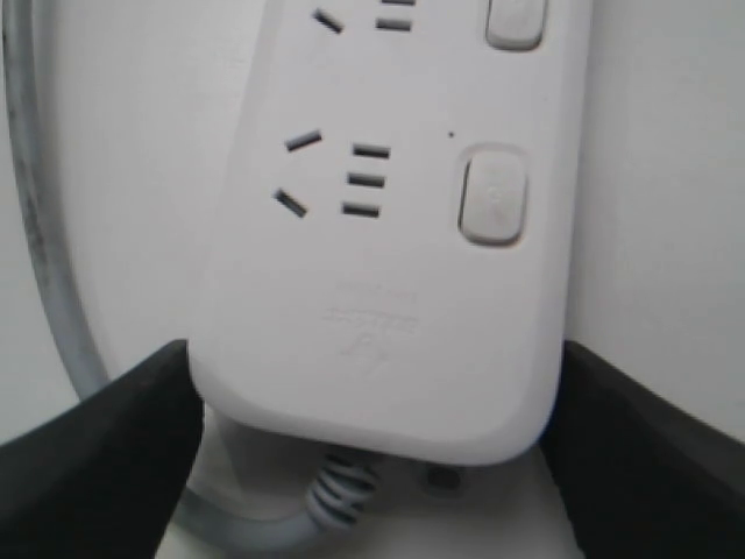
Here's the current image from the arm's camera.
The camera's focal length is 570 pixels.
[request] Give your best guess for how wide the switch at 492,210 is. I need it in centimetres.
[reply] 1.1
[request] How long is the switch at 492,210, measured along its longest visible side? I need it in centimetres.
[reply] 1.8
